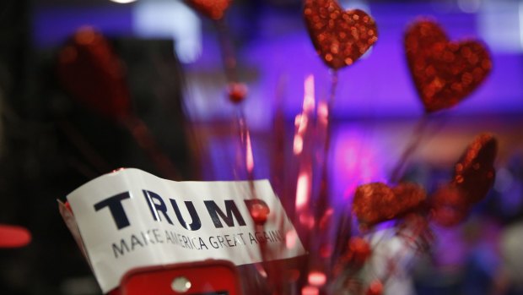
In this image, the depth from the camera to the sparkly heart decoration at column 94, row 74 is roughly 744 mm.
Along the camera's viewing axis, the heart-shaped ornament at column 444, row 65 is 669 mm out.
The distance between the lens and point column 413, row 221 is 640 mm.
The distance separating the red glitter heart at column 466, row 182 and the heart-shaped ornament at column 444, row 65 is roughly 74 mm.
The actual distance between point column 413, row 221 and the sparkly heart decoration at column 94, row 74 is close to 246 mm.
